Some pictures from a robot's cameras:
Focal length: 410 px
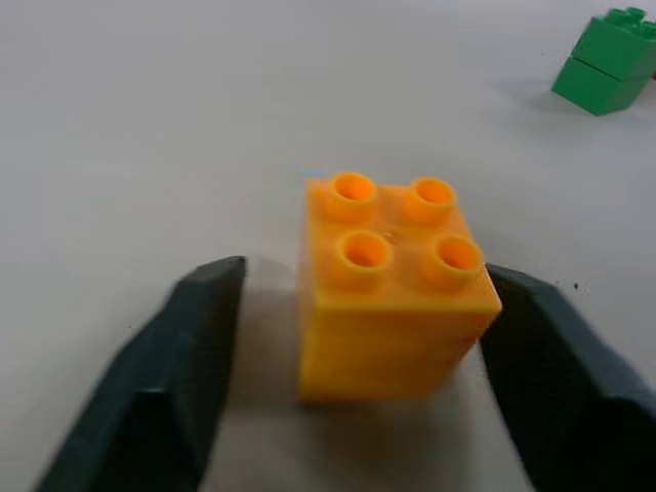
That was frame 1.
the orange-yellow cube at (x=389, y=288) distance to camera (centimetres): 7
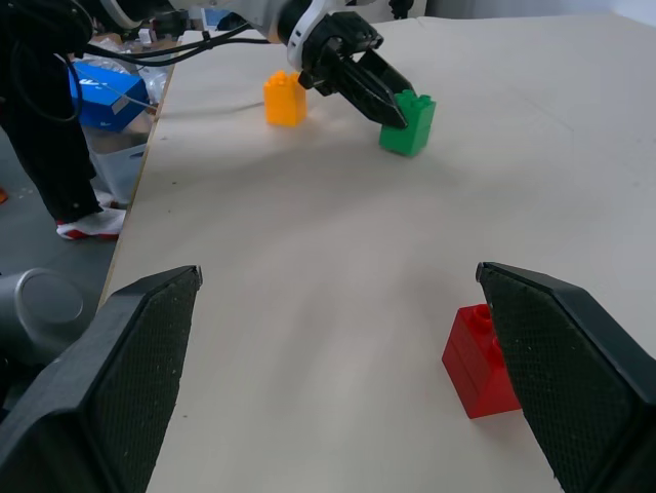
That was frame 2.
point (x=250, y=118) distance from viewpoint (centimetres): 39
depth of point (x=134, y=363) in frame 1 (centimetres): 6
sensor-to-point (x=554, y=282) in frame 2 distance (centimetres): 8
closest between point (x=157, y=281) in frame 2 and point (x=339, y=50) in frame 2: point (x=157, y=281) in frame 2
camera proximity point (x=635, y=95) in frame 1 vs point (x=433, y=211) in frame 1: point (x=433, y=211) in frame 1
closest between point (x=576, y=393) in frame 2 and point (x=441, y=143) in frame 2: point (x=576, y=393) in frame 2
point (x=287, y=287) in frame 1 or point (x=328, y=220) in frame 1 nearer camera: point (x=328, y=220) in frame 1
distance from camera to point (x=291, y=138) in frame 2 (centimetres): 36
